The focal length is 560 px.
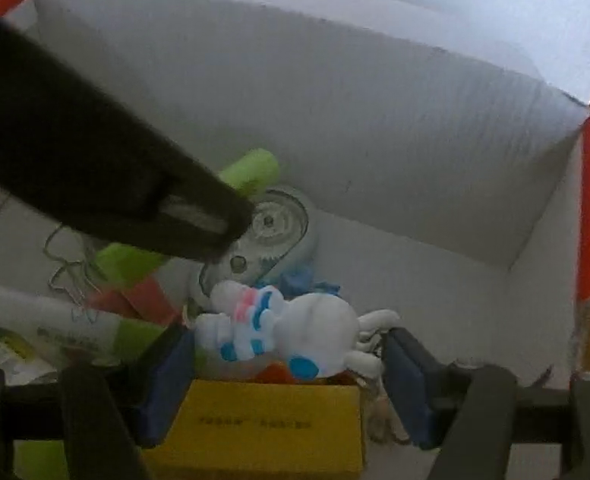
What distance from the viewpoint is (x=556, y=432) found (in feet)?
0.283

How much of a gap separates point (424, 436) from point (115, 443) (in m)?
0.057

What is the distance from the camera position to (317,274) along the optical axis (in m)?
0.276

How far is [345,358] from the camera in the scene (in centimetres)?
14.0

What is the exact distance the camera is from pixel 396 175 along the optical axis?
0.265 metres

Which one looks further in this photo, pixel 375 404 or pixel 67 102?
pixel 375 404

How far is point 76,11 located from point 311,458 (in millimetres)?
232

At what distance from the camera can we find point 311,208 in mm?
279

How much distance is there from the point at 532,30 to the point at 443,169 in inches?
40.04

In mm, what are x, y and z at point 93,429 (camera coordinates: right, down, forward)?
(-28, 27, 73)

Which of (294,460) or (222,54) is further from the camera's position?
(222,54)

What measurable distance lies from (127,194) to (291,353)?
6.8cm

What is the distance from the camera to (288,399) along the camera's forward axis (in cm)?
17.9

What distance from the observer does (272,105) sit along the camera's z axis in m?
0.262

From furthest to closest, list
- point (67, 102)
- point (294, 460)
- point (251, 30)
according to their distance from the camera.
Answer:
point (251, 30) > point (294, 460) > point (67, 102)

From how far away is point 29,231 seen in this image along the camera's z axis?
0.280m

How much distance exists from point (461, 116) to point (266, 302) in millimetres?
134

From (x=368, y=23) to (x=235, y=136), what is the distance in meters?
0.201

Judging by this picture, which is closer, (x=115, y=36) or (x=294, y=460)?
(x=294, y=460)

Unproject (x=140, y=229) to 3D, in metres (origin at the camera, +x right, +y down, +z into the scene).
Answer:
(-0.027, -0.002, 0.098)

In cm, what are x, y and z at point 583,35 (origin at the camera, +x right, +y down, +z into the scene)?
(61.7, -42.7, 103.7)

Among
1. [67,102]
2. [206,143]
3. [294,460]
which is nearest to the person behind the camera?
[67,102]

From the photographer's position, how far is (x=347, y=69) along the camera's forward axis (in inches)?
9.25
